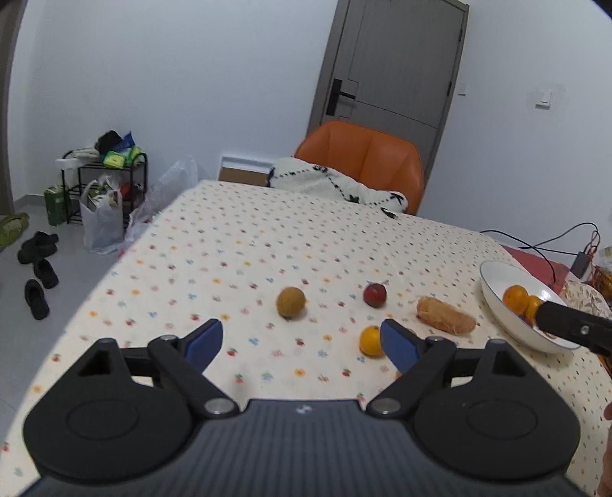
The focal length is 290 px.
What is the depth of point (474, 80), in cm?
126.0
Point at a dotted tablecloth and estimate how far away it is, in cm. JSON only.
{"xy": [237, 244], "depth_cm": 34.3}
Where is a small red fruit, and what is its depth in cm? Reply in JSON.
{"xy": [375, 294], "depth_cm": 28.6}
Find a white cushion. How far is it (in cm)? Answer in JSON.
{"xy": [333, 183], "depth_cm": 91.7}
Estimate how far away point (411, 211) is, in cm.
91.6
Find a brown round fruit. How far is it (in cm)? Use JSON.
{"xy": [291, 302], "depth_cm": 24.5}
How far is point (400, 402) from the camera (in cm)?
6.1
